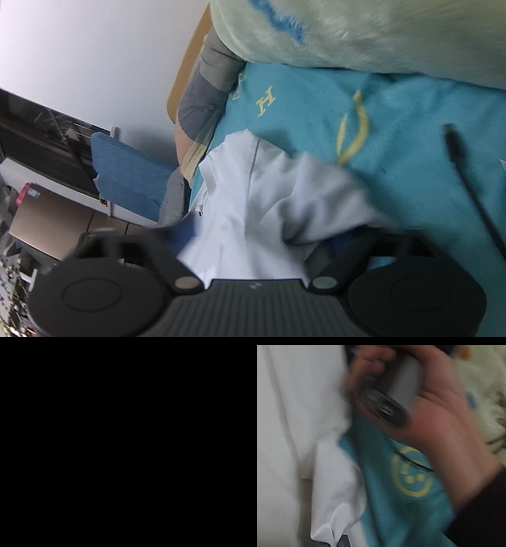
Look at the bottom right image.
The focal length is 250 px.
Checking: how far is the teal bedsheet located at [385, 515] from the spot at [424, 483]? 0.119 meters
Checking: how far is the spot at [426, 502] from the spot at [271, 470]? 0.234 meters
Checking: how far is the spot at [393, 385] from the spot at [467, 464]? 0.087 meters
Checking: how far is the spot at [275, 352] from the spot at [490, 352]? 0.378 meters
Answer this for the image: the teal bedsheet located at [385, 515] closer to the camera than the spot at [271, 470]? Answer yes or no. no
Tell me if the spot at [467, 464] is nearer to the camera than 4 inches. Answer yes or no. no
